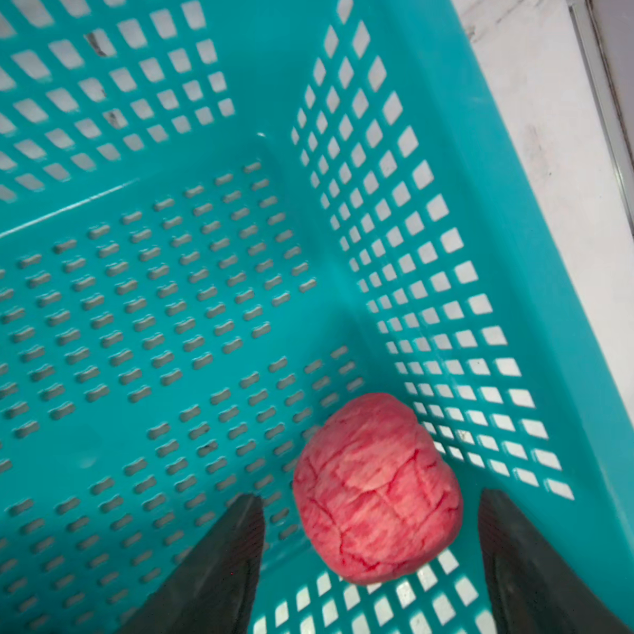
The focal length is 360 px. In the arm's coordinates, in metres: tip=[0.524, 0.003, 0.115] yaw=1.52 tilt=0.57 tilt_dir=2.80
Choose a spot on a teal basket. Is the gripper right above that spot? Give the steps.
Teal basket: at (471, 164)
Where the gripper would land: (345, 458)
Offset right in the image ≈ 0.029 m
Offset up in the image ≈ 0.086 m
Image right, in the arm's axes = (cos(yaw), sin(yaw)) = (cos(1.52), sin(1.52)) = (0.051, 0.999)
Image up, in the arm's axes = (-sin(yaw), cos(yaw)) = (-0.999, 0.051)
Move = offset right × image right + offset up × image up = 0.029 × (0.051, 0.999) + 0.086 × (-0.999, 0.051) = (-0.084, 0.033) m
Goal = tip + move = (0.524, 0.003) + (-0.084, 0.033) = (0.440, 0.036) m
Distance to move = √((-0.084)² + 0.033²) = 0.090 m
Lined up (within 0.02 m)? 0.090 ≥ 0.02, so no
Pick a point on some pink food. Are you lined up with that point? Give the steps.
Pink food: at (378, 515)
Where the gripper would land: (345, 458)
Offset right in the image ≈ 0.011 m
Offset up in the image ≈ -0.018 m
Image right, in the arm's axes = (cos(yaw), sin(yaw)) = (cos(1.52), sin(1.52)) = (0.051, 0.999)
Image up, in the arm's axes = (-sin(yaw), cos(yaw)) = (-0.999, 0.051)
Move = offset right × image right + offset up × image up = 0.011 × (0.051, 0.999) + (-0.018) × (-0.999, 0.051) = (0.019, 0.010) m
Goal = tip + move = (0.524, 0.003) + (0.019, 0.010) = (0.543, 0.013) m
Distance to move = √(0.019² + 0.010²) = 0.021 m
Lined up (within 0.02 m)? 0.021 ≥ 0.02, so no
